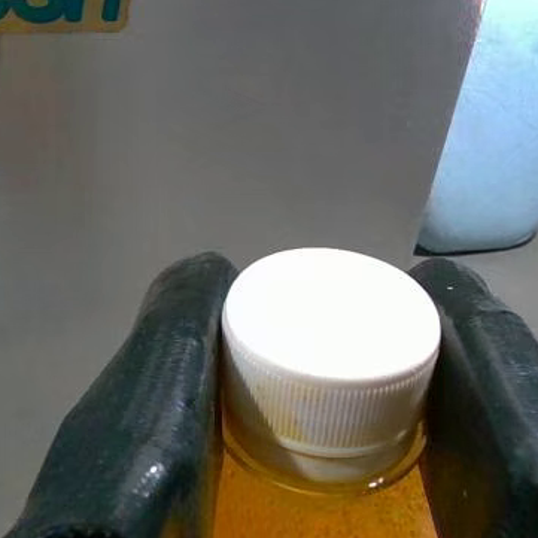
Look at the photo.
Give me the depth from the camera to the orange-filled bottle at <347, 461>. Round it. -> 3in
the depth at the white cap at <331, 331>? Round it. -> 3in
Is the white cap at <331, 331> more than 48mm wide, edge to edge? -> No
